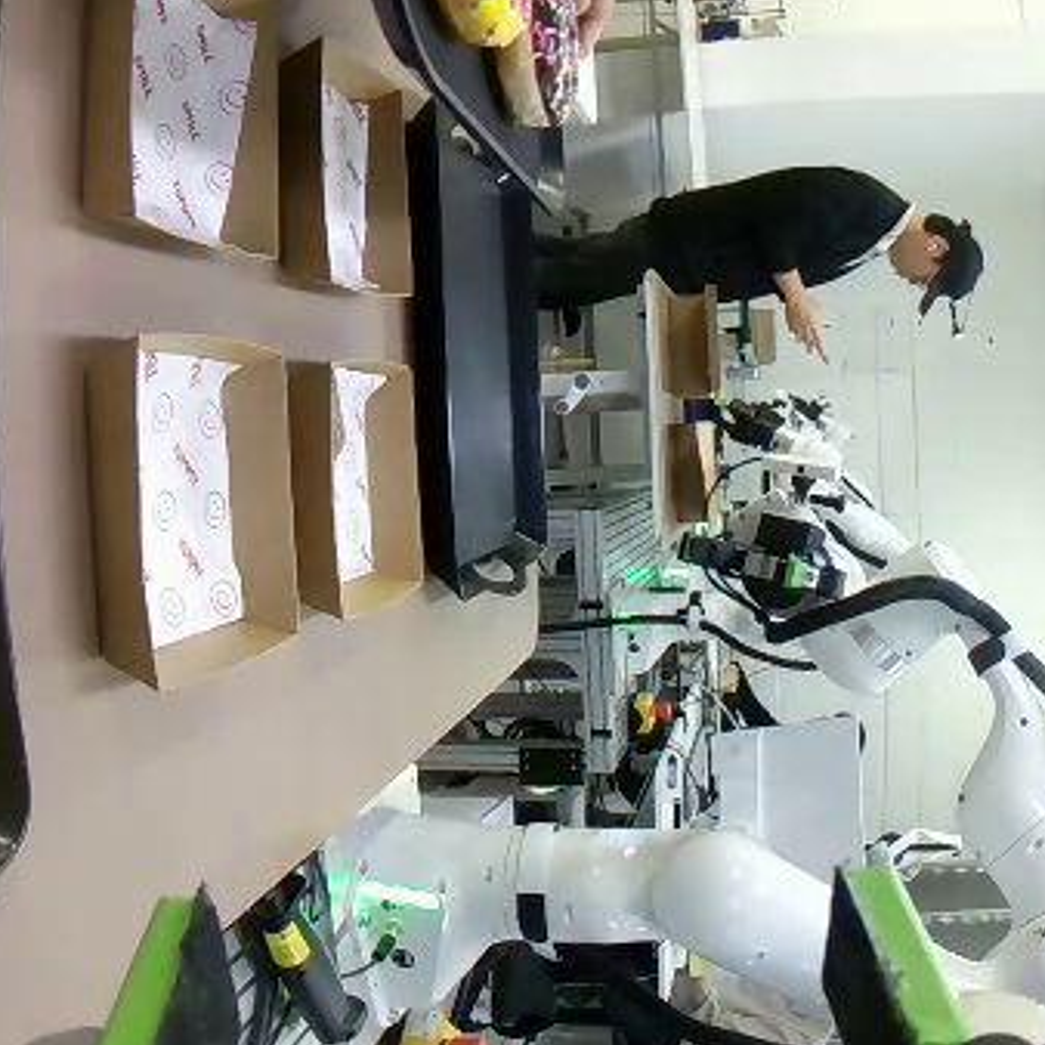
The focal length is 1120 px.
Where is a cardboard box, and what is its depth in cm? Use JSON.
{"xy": [258, 388], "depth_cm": 53.7}
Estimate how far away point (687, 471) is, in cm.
271.2
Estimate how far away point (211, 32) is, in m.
0.507
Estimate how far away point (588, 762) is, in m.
2.582
